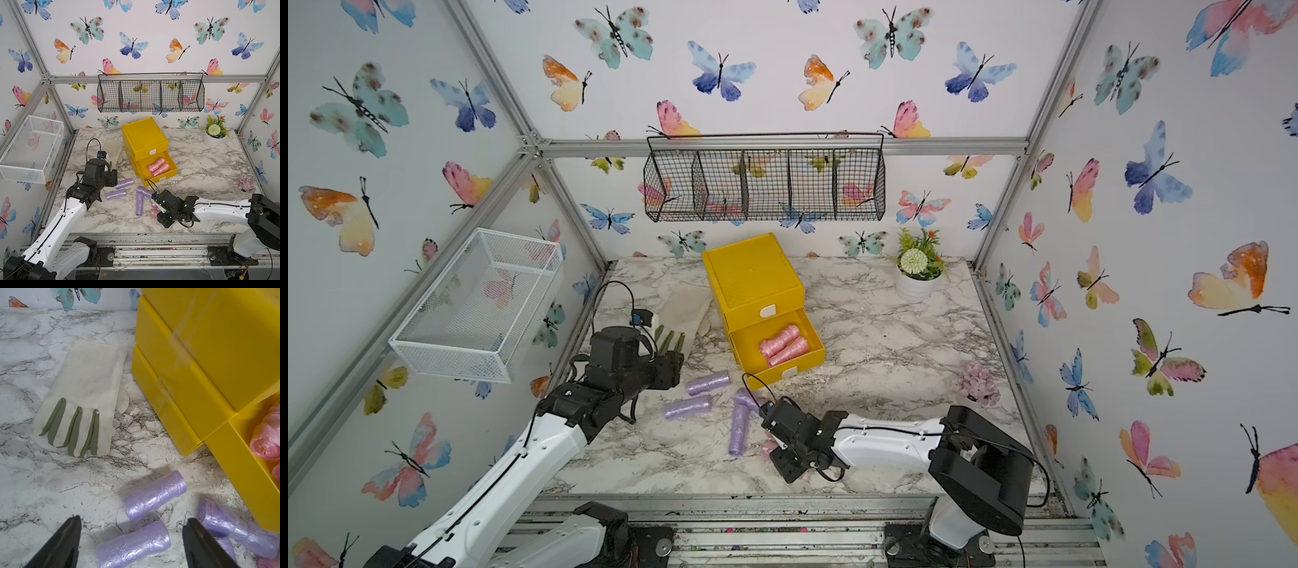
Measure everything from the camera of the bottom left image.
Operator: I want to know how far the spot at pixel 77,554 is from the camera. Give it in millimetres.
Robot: Close to 88 mm.
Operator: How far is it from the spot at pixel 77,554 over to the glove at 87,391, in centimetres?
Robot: Around 28.6 cm.
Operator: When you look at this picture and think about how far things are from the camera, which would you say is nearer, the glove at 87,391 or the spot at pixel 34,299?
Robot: The closer one is the glove at 87,391.
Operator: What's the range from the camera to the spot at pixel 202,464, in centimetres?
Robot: The spot at pixel 202,464 sits about 30.6 cm away.
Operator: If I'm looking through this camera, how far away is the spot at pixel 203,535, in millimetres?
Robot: Around 74 mm.
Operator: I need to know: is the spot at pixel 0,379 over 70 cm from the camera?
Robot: No.
